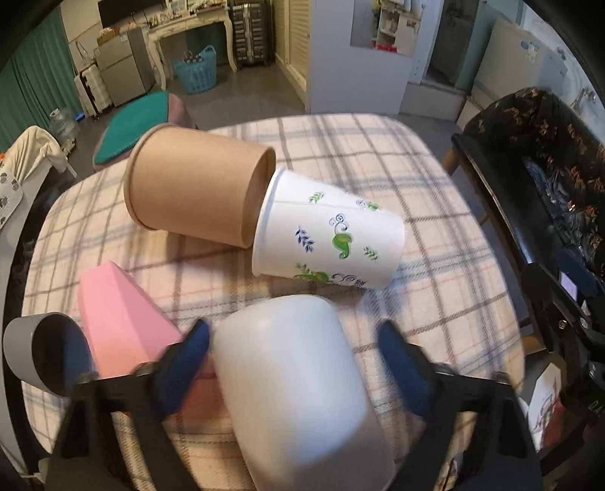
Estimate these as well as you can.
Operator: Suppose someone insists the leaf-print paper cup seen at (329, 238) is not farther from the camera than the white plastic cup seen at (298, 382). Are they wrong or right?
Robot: Wrong.
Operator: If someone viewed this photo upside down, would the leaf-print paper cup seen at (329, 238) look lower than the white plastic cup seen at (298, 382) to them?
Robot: Yes.
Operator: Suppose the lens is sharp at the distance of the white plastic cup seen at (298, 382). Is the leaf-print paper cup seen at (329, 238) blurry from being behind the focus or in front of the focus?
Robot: Behind the focus.
